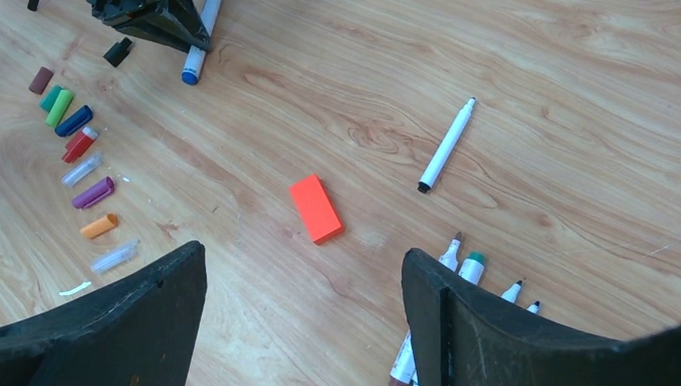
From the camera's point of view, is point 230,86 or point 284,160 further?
point 230,86

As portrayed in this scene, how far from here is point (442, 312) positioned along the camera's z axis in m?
0.10

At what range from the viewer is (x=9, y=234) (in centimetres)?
40.8

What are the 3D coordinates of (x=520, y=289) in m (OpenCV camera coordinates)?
(0.115, 0.062, 0.281)

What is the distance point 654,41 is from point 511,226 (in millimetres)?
175

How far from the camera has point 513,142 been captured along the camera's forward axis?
0.32 m

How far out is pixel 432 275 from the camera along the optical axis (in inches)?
4.45

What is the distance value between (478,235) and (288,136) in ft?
0.57

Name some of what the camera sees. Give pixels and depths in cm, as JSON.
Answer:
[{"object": "pen caps", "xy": [92, 192], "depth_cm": 38.9}]

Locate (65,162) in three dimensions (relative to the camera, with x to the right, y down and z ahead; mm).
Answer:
(-280, -31, 425)

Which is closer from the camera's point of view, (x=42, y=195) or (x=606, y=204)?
(x=606, y=204)

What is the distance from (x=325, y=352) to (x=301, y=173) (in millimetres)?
140

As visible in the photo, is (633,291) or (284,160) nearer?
(633,291)

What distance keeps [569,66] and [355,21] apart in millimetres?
182

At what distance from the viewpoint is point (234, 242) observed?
0.35 metres

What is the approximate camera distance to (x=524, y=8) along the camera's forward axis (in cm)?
36.1

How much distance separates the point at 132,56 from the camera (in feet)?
1.50

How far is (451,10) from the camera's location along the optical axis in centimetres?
37.8
